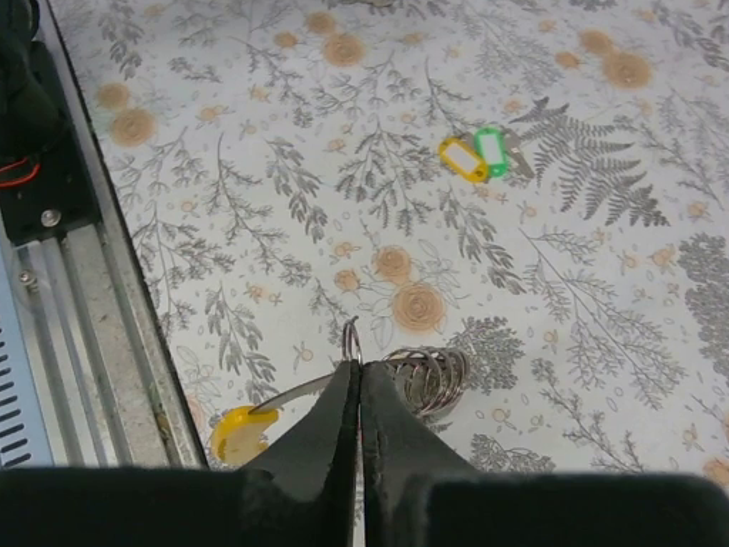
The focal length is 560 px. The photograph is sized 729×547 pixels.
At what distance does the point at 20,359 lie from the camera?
0.396m

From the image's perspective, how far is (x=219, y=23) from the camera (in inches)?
21.11

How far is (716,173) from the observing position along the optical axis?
1.576ft

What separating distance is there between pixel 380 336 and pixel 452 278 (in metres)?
0.073

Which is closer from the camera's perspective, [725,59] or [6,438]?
[6,438]

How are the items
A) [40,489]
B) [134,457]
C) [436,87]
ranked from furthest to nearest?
1. [436,87]
2. [134,457]
3. [40,489]

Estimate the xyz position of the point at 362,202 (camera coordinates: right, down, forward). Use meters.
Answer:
(-0.002, -0.057, 0.458)

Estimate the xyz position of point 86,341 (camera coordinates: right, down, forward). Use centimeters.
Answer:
(-20.4, 5.0, 40.4)

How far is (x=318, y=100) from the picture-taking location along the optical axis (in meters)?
0.500

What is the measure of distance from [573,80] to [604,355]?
262 millimetres

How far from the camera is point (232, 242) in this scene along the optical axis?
0.440 metres

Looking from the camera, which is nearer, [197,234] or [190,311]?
[190,311]

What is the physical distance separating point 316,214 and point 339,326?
9.8cm

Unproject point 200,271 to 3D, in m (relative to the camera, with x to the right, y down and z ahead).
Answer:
(-0.127, -0.001, 0.430)

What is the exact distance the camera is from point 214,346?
1.329 feet

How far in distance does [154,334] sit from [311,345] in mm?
116

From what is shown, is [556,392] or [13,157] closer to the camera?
[556,392]

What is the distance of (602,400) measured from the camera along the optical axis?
39.5cm

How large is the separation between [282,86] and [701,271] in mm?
385

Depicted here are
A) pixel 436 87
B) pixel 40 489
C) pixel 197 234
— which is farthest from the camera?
pixel 436 87

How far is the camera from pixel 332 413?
102 mm

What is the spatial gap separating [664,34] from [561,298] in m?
0.309

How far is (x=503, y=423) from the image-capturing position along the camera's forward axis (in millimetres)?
387
